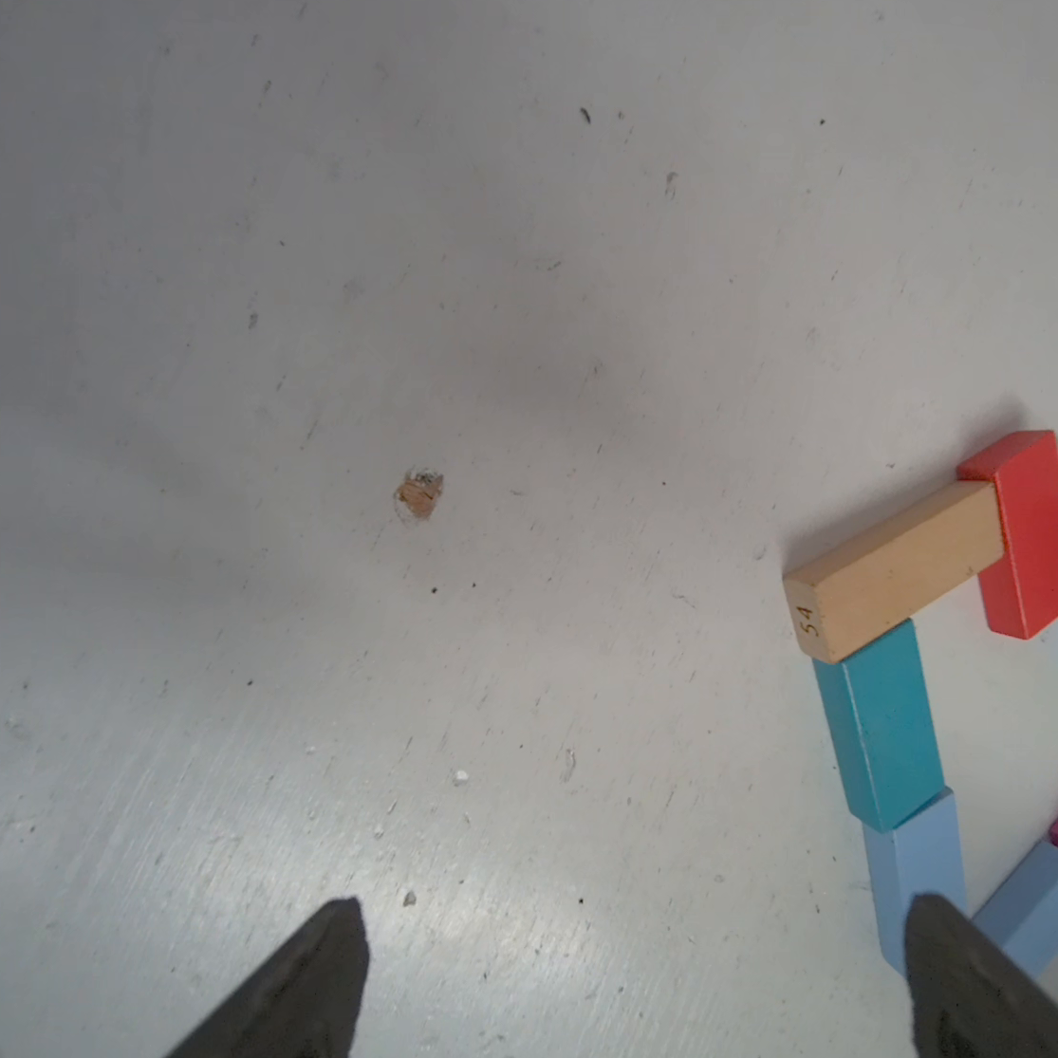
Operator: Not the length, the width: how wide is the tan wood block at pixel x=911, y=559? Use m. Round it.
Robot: 0.03
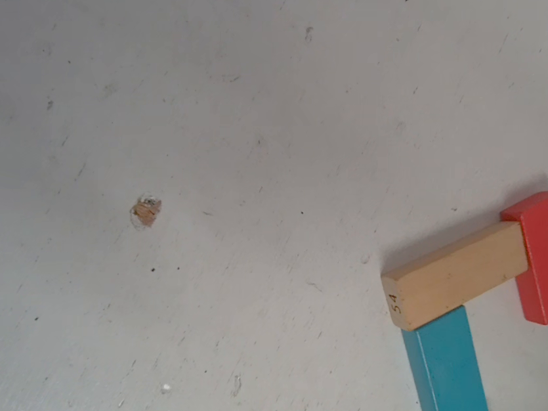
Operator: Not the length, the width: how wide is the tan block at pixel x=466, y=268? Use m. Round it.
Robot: 0.03
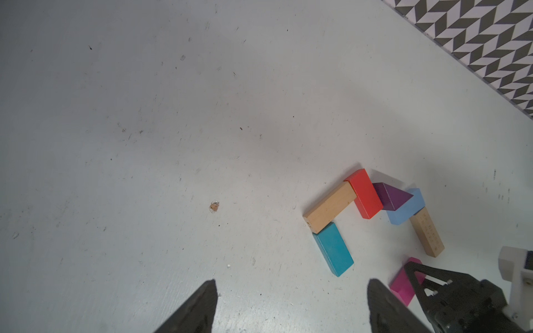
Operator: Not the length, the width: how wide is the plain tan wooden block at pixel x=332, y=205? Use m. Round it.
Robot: 0.03
